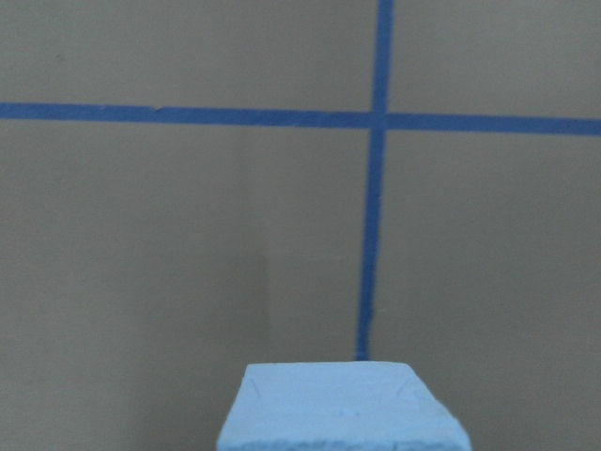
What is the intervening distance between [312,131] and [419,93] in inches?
2.91

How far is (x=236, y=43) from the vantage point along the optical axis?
0.284 metres

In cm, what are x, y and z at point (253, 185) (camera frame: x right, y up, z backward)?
(-3.1, 2.7, -28.3)

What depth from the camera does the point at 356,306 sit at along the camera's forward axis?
11.13 inches

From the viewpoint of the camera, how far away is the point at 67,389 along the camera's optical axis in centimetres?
28.2

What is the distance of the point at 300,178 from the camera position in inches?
11.15

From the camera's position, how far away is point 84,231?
283 millimetres

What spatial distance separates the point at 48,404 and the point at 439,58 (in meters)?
0.340

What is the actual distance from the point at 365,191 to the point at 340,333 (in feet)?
0.307

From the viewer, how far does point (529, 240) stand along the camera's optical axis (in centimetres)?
28.4

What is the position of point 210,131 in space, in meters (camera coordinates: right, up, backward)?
(-0.058, 0.063, -0.283)

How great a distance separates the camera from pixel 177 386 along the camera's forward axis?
0.282m

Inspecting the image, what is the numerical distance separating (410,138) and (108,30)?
20.9cm

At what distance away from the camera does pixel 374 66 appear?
284mm

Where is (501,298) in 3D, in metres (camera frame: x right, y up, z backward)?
(0.131, -0.046, -0.283)

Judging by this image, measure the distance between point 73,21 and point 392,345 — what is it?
29.6 centimetres

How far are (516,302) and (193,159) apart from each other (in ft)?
0.754

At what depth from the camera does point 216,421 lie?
28.2 cm
